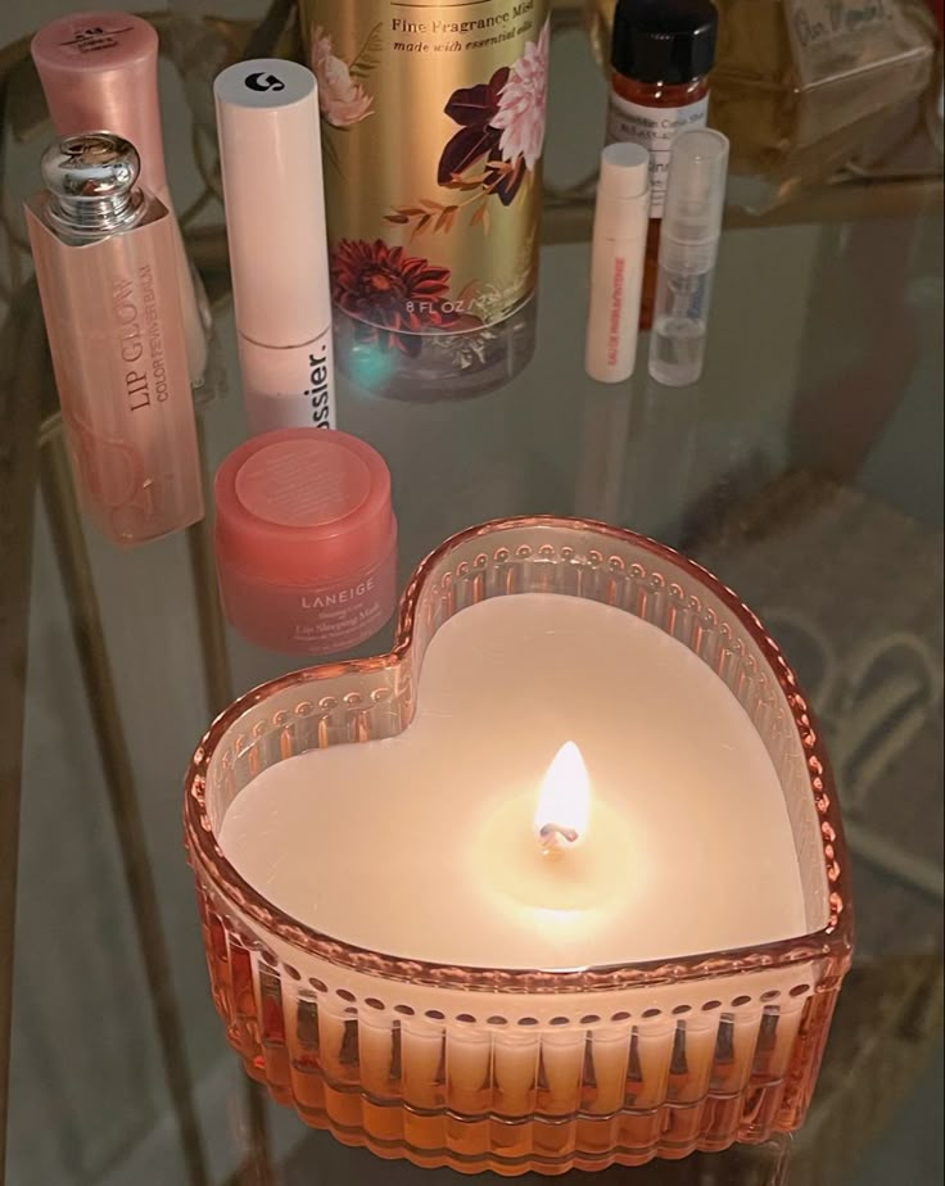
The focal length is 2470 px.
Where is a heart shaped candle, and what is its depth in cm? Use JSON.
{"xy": [529, 868], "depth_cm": 43.9}
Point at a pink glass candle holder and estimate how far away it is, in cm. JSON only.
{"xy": [524, 1022], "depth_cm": 40.1}
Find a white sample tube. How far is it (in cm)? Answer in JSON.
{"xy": [688, 254], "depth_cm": 54.7}
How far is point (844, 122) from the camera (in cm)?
62.9
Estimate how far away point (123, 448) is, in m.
0.508
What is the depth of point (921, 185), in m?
0.627
